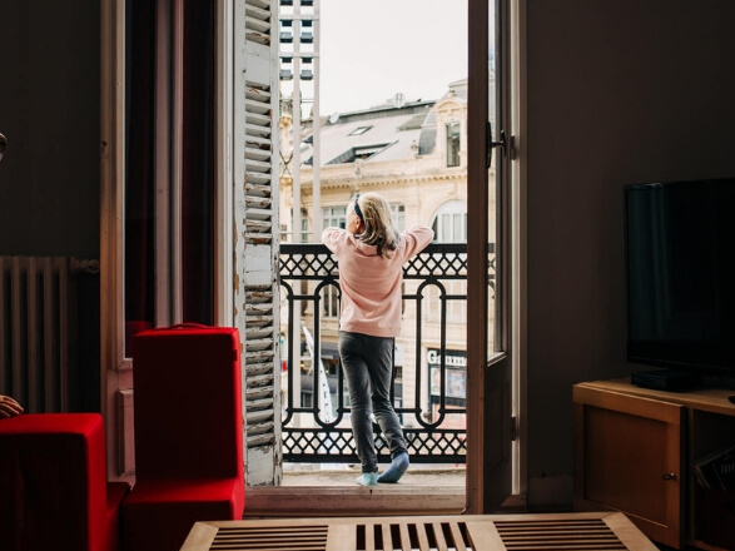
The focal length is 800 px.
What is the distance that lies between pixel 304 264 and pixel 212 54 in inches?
64.0

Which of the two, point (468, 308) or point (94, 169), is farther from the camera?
point (94, 169)

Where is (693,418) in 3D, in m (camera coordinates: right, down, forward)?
(1.02, 0.45, 2.49)

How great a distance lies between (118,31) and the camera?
2836 millimetres

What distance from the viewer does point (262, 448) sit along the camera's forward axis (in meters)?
3.29

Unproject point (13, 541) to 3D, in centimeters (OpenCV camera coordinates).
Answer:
(-88, 66, 199)

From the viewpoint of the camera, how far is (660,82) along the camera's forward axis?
310 centimetres

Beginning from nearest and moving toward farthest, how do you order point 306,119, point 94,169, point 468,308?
point 468,308
point 94,169
point 306,119

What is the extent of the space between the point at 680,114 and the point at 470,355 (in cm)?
137

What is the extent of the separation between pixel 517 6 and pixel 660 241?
1058 mm

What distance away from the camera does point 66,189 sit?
303 cm

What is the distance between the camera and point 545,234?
3.10 meters

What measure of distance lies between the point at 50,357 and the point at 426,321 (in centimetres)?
1483

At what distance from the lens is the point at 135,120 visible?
9.71ft

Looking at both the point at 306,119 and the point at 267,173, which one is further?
the point at 306,119

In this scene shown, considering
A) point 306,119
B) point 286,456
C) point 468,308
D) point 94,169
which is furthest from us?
point 306,119

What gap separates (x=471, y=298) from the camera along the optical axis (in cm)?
253

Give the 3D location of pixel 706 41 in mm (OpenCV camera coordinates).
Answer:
(1321, -909, 3095)

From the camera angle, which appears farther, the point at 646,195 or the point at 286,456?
the point at 286,456

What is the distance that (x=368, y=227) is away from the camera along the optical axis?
386cm

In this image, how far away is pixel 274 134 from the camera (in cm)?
330

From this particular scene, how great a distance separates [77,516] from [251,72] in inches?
74.1

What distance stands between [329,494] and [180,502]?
950 mm
